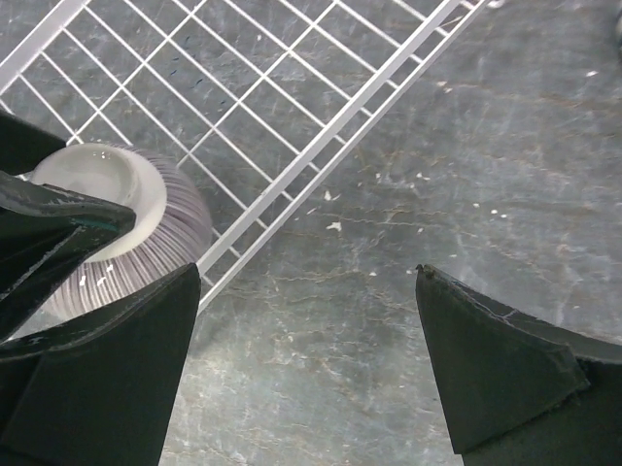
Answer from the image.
Input: What's the z-distance of the spot at column 219, row 102 from the camera?
[1] 0.075 m
[2] 0.157 m
[3] 0.328 m
Output: 3
Input: camera-to-spot at column 345, row 138 minus camera-to-spot at column 427, row 431?
[1] 0.089 m
[2] 0.062 m
[3] 0.043 m
[4] 0.029 m
Output: 3
Input: What's the camera's distance to the spot at column 578, row 189?
[1] 0.183 m
[2] 0.275 m
Output: 2
Input: Is the spot at column 408, row 195 more than 0.6 m from where the picture was taken?
[1] No
[2] Yes
Output: 1
Input: What distance separates the spot at column 521, row 254 from the camera?
[1] 0.272 m
[2] 0.132 m
Output: 1
Input: Give the depth of the spot at column 219, row 284 relative to the camera.
[1] 0.293 m
[2] 0.447 m
Output: 1
